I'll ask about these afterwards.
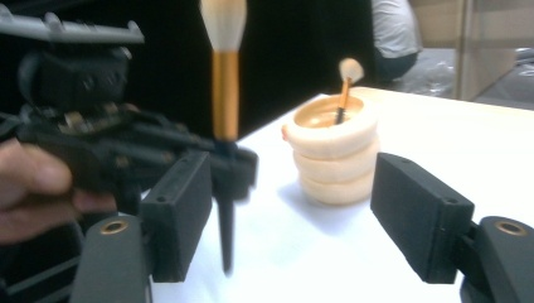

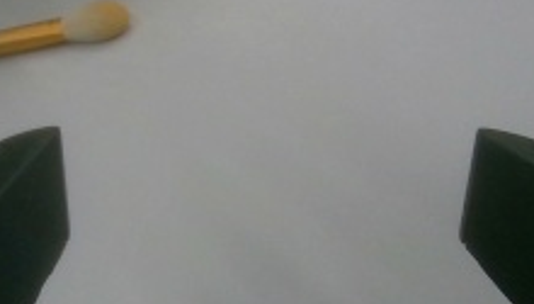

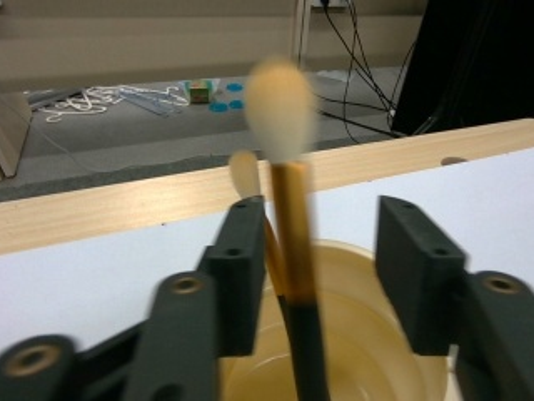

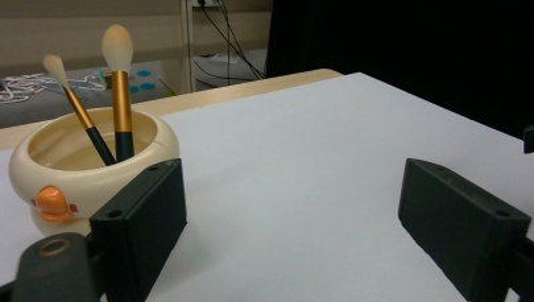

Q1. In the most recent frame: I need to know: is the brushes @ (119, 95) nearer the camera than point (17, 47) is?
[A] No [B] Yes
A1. [B]

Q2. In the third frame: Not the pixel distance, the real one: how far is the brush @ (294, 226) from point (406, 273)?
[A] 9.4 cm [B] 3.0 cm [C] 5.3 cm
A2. [B]

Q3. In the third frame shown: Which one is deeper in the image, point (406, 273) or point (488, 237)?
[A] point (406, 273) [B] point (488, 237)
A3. [B]

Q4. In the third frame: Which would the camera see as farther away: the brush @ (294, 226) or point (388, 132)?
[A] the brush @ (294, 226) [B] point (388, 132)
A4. [B]

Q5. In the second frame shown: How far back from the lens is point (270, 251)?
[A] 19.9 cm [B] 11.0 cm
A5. [A]

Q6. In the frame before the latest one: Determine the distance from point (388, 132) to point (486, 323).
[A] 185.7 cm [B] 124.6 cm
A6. [A]

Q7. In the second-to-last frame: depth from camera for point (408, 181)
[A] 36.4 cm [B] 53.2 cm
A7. [A]

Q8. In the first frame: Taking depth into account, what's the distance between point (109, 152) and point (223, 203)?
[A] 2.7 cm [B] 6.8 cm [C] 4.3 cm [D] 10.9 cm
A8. [B]

